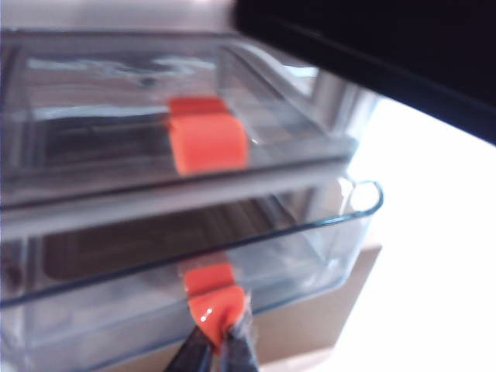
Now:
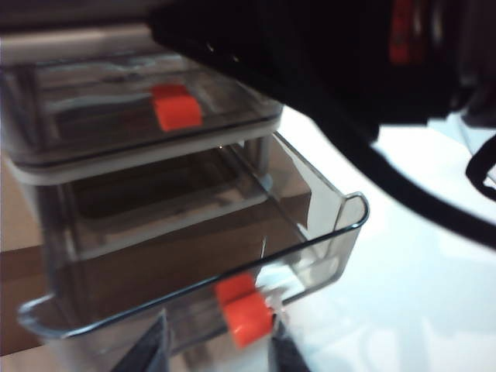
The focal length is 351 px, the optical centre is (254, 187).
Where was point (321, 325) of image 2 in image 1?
out of view
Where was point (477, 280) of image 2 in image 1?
out of view
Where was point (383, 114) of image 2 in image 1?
moved
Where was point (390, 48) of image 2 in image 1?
moved
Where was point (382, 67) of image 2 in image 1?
moved
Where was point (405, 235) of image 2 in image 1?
[459, 294]
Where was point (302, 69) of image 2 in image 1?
out of view
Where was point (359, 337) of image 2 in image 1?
out of view
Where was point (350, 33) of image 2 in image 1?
out of view
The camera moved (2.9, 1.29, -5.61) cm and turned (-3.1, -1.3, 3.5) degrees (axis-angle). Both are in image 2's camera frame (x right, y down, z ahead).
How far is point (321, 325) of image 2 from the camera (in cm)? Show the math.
In image 1: out of view, so can't triangulate
Depth by eye ≈ 25.9 cm
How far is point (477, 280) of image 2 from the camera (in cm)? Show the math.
In image 1: out of view, so can't triangulate
Depth by eye ≈ 29.9 cm
